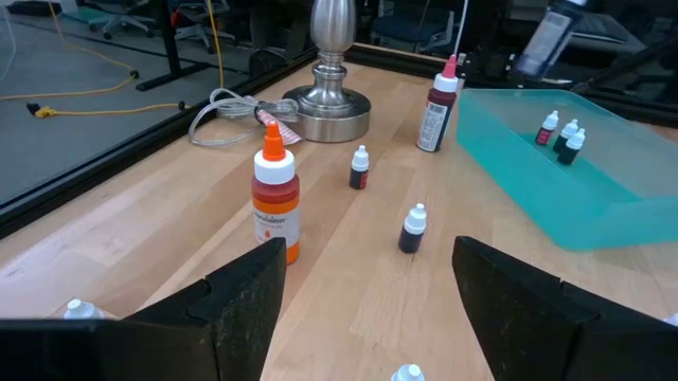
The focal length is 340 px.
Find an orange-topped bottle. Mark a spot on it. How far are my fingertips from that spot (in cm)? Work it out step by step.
Where the fingertips would meet: at (373, 254), depth ≈ 11.0 cm
Orange-topped bottle: at (273, 180), depth ≈ 23.3 cm
Ahead = object depth − fingertip depth = 23.3 − 11.0 = 12.3 cm
Right of the fingertips ≈ -5.6 cm
Down from the fingertips ≈ -2.9 cm
Total distance = √(ahead² + right² + down²) = √(12.3² + (-5.6)² + (-2.9)²) = 13.8 cm
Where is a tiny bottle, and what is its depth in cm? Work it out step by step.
Location: (361, 157)
Edge pixels: (357, 189), (362, 145)
Size in pixels = √((362 − 357)² + (189 − 145)²) = 44 px
Physical size ≈ 4.9 cm
Depth = focal length × physical size / size in pixels = 340 × 4.9 / 44 = 37.9 cm
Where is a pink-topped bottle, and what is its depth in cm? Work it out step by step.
Location: (443, 91)
Edge pixels: (426, 151), (453, 55)
Size in pixels = √((453 − 426)² + (151 − 55)²) = 100 px
Physical size ≈ 12.0 cm
Depth = focal length × physical size / size in pixels = 340 × 12.0 / 100 = 40.8 cm
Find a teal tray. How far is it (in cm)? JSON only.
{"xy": [599, 201], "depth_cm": 29.0}
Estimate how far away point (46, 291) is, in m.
0.25
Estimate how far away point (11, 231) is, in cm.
28.6
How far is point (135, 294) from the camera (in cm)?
25.0
